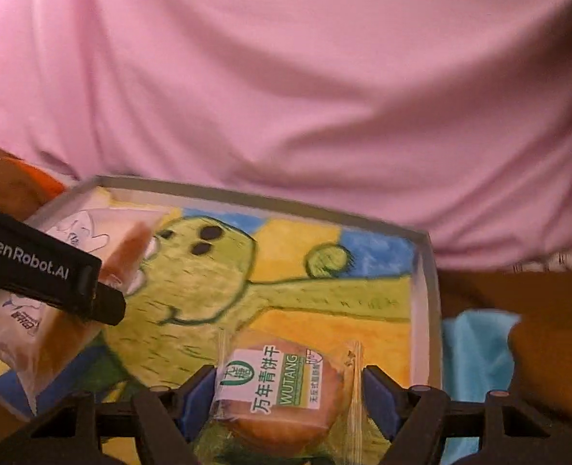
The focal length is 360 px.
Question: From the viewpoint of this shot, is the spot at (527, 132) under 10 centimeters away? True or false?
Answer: False

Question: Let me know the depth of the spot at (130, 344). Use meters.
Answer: 0.204 meters

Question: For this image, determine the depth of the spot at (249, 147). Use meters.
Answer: 0.307 meters

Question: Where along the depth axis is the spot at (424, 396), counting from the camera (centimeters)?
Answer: 8.3 centimeters

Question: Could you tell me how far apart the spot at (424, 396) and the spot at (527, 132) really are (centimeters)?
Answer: 28.5 centimeters

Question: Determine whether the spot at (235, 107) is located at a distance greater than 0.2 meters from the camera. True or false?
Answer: True

